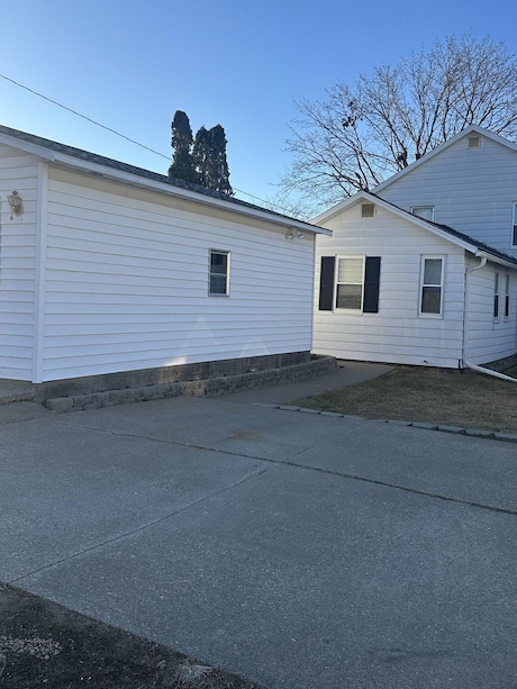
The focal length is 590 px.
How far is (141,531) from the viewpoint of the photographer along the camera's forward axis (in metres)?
4.02

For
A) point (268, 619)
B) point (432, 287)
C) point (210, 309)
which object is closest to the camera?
point (268, 619)

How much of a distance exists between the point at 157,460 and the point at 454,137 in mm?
16006

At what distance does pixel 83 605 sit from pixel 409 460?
3992 mm

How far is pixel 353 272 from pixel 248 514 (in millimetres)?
11742

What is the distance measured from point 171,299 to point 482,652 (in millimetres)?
7905

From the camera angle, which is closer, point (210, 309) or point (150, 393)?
point (150, 393)

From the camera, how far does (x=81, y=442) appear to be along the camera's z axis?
6294mm

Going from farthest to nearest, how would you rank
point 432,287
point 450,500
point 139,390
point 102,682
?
point 432,287
point 139,390
point 450,500
point 102,682

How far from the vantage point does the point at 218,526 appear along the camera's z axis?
13.7ft

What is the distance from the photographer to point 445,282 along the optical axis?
14.1 metres

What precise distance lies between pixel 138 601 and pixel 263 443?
3.66 meters

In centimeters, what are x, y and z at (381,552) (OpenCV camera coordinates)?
(79, 133, 385)

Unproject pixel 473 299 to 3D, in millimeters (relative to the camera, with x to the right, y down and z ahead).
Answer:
(5381, -1136, 14559)

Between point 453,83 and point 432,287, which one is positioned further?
point 453,83

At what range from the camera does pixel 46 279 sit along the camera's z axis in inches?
297

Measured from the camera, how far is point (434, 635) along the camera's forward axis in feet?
9.46

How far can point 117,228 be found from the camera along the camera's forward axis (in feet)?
28.3

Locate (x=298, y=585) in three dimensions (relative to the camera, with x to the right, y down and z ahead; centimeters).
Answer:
(22, 134, 336)

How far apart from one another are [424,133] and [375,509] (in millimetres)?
28041

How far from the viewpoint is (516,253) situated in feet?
58.8

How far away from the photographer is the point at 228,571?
3486mm

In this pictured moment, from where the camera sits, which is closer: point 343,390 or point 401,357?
point 343,390
